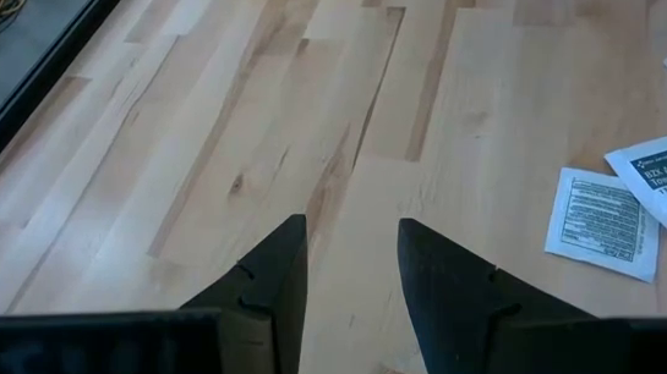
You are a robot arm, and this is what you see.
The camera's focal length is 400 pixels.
How far does the TCP still need to travel forward to reach the level of the packet located at (661, 166)? No need to be exact.
Answer:
Approx. 115mm
Align with the packet located at (661, 166): left or right?
Answer:
Right
